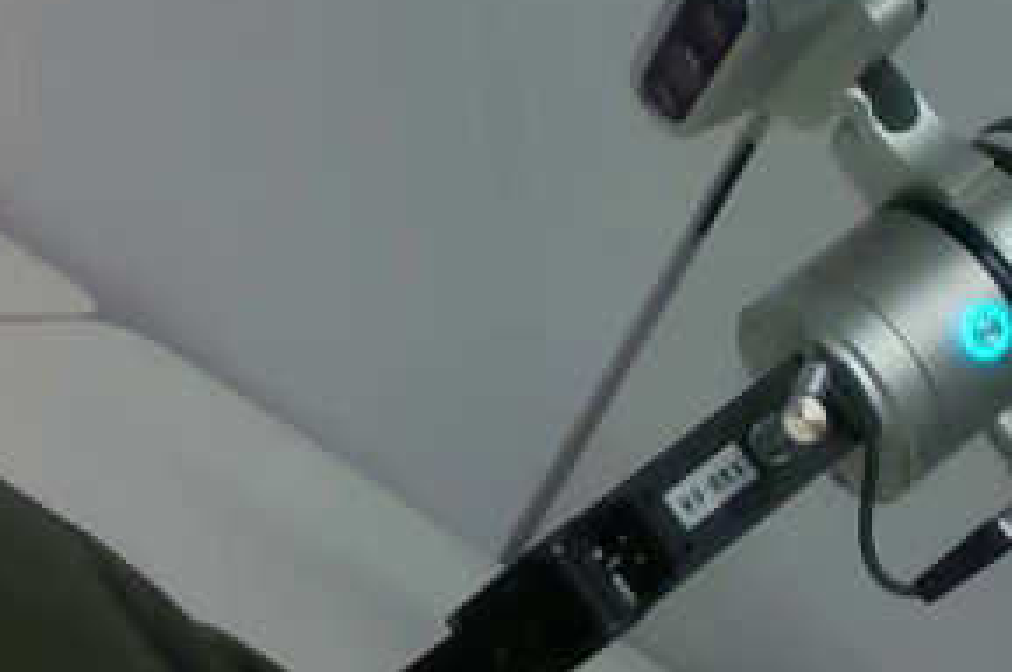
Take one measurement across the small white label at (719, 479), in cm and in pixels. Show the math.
Physical size: about 2.1 cm
Edge pixels: (678, 511), (747, 458)
Apparent size = sqrt((747 - 678)^2 + (511 - 458)^2) = 87 px
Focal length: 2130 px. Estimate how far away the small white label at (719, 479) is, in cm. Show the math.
Depth = focal length * physical size / apparent size = 2130 * 2.1 / 87 = 51.4 cm
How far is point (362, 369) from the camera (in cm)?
90.0
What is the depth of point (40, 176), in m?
0.943
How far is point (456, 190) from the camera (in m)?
0.890
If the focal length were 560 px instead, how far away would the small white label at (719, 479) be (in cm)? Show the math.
Depth = focal length * physical size / apparent size = 560 * 2.1 / 87 = 13.5 cm
